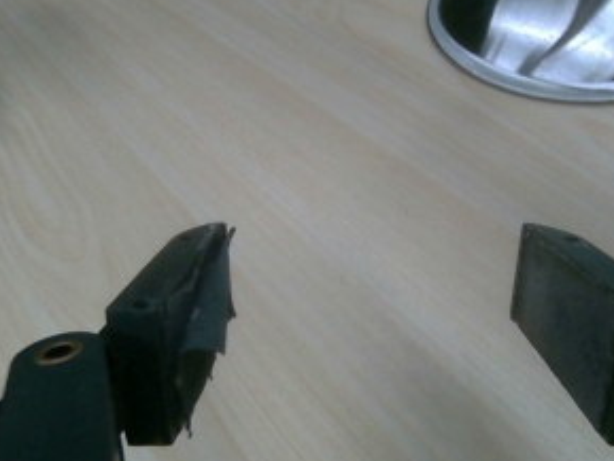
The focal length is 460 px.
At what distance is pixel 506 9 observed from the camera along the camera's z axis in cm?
23.1

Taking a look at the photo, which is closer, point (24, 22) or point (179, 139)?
point (179, 139)

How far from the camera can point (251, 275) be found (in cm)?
18.3

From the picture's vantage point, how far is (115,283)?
7.64 inches

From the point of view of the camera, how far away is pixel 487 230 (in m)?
0.170

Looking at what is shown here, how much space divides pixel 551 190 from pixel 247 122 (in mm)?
142

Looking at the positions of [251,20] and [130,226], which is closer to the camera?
[130,226]

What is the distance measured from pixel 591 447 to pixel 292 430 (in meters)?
0.088

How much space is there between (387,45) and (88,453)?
0.776ft

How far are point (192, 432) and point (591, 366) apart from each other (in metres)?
0.125

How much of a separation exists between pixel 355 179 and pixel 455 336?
0.078 metres

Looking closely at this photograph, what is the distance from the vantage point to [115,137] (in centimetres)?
24.6

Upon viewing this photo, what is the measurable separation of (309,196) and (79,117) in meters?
0.151

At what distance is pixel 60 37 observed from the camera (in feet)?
1.042

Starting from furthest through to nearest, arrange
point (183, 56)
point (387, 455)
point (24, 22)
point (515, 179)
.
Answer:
point (24, 22) → point (183, 56) → point (515, 179) → point (387, 455)

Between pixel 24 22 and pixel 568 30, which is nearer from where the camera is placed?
pixel 568 30

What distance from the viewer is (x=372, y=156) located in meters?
0.202

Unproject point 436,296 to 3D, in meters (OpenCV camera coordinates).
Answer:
(0.046, 0.023, 0.161)

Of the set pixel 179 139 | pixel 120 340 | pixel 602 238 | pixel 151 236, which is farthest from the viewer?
pixel 179 139

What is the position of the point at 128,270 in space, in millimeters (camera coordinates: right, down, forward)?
(-74, 17, 196)

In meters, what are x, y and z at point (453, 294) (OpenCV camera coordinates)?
(0.052, 0.022, 0.160)

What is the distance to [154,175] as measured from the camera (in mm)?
224

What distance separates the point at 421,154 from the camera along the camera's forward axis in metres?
0.197
